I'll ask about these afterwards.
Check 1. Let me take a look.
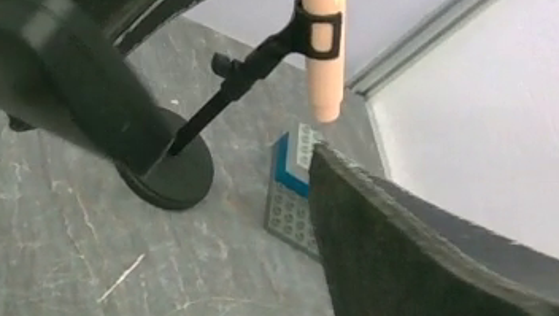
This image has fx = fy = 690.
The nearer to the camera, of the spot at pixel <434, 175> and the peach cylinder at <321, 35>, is the peach cylinder at <321, 35>.
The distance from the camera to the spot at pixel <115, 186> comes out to sixty-three centimetres.
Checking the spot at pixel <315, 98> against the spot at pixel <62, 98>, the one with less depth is the spot at pixel <62, 98>.
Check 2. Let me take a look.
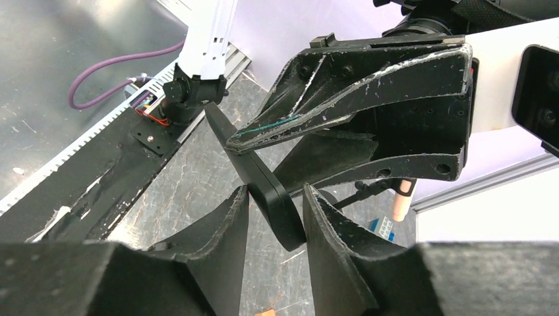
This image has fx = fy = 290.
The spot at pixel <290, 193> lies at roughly seventeen centimetres from the camera.
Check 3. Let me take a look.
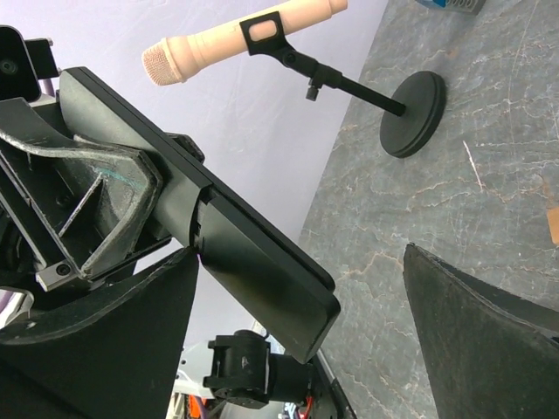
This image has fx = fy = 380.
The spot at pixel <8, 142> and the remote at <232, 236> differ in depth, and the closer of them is the remote at <232, 236>.
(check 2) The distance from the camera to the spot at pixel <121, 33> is fifty-nine centimetres.
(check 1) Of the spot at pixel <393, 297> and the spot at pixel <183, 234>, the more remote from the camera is the spot at pixel <183, 234>.
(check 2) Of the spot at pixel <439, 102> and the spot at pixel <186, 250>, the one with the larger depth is the spot at pixel <439, 102>.
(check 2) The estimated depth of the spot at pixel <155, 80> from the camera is fifty-nine centimetres.
